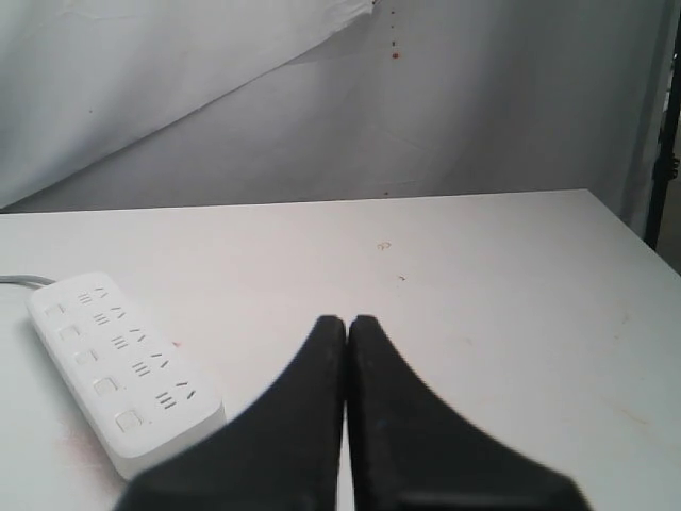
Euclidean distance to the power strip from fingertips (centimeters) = 27.1
